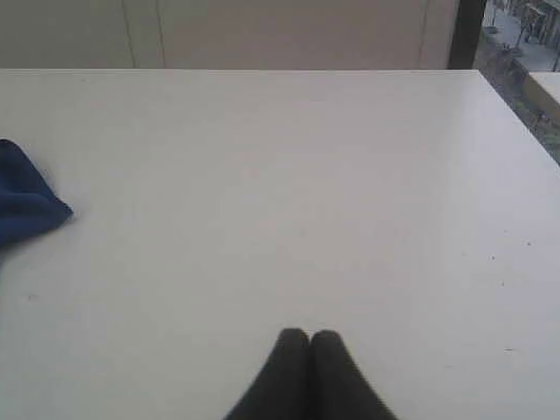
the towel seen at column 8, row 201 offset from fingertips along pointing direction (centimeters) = 28
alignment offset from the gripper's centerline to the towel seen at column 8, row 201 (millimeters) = 222 left; 46 down
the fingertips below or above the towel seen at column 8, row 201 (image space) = below
